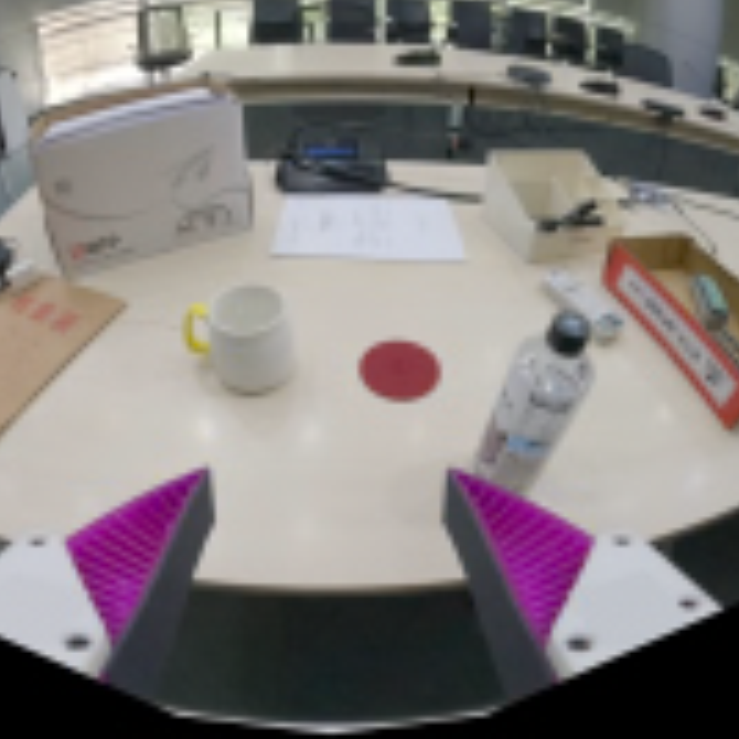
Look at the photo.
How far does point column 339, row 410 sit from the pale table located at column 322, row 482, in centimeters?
9.0
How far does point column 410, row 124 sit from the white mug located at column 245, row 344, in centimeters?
256.6
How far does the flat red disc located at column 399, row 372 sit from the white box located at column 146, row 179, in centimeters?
44.4
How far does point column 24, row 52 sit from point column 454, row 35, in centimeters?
456.3
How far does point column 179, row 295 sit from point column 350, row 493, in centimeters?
38.2
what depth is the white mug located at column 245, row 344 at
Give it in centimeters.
46.6
